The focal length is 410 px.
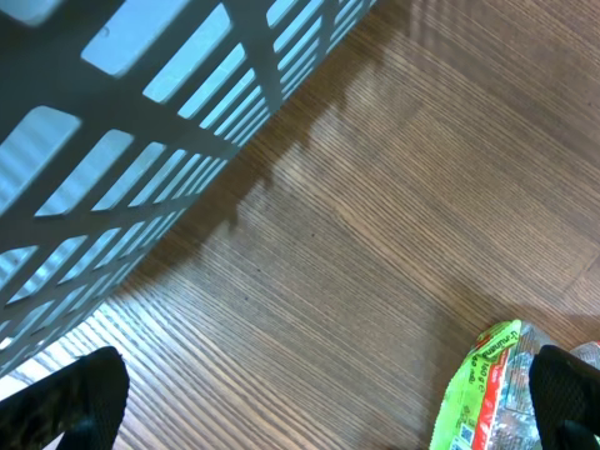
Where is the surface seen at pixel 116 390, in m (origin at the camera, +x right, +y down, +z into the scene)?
(-0.042, 0.038, 0.096)

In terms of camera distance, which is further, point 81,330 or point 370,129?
point 81,330

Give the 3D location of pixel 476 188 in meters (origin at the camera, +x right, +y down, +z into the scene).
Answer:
(0.124, -0.026, 0.276)

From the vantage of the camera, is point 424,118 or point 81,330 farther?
point 81,330

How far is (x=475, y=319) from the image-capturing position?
278mm

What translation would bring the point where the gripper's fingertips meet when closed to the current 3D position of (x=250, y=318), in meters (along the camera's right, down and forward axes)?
(-0.041, 0.032, 0.196)

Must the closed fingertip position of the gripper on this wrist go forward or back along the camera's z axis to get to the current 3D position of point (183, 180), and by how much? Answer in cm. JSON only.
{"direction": "forward", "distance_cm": 9.6}

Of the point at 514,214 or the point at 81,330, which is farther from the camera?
the point at 81,330

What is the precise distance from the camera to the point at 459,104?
0.275 metres

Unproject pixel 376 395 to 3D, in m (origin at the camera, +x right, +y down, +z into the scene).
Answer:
(0.055, 0.122, 0.285)

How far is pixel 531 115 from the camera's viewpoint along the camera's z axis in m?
0.271

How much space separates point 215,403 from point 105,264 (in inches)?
5.95

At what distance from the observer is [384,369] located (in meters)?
0.284

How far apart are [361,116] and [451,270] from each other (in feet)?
0.410

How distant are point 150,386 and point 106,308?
65 mm

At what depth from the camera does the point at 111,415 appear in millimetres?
93

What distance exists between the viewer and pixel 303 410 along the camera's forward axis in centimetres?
29.0

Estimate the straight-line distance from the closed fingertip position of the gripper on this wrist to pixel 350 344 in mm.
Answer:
200

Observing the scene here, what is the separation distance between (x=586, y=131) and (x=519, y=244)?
92 millimetres

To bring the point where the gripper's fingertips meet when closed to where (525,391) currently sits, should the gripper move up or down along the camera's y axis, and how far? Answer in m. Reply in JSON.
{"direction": "down", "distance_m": 0.070}

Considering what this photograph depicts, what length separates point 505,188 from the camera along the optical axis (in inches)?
10.79

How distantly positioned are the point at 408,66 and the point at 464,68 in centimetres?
3.9

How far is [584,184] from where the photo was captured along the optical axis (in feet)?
0.884

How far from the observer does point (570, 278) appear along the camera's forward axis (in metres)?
0.272

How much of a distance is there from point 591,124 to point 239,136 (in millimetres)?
243
